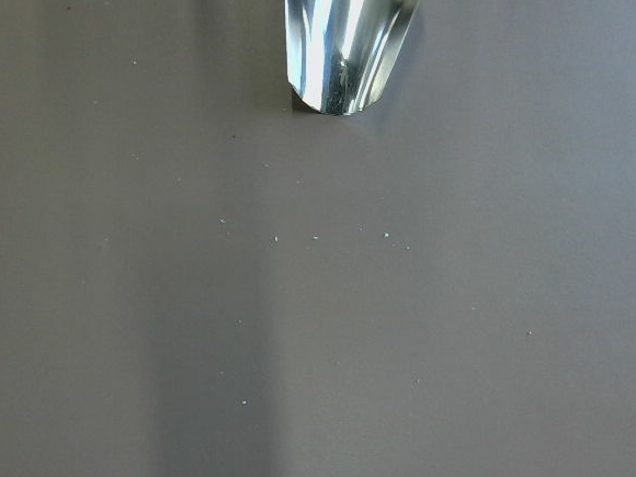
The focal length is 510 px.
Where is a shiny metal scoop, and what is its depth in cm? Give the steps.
Pixel: (350, 27)
Edges: (285, 32), (407, 32)
Size in pixels = 407 - 285 = 122 px
Actual size ≈ 8.5 cm
Depth = focal length · actual size / size in pixels = 510 · 8.5 / 122 = 35.5 cm
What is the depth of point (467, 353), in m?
0.360
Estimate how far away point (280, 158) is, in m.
0.379
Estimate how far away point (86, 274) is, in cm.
38.2
